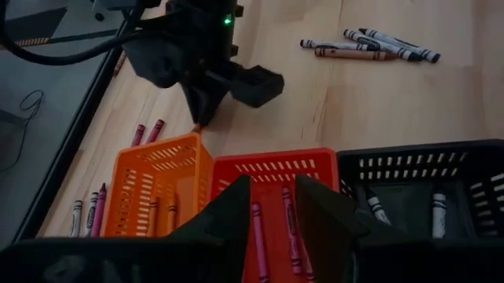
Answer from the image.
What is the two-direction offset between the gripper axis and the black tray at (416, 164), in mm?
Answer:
120 mm right / 29 mm down
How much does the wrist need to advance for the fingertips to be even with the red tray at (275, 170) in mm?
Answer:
125 mm
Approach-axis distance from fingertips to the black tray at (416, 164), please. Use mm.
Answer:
88 mm
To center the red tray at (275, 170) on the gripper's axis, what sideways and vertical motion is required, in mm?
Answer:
10 mm right / 52 mm down
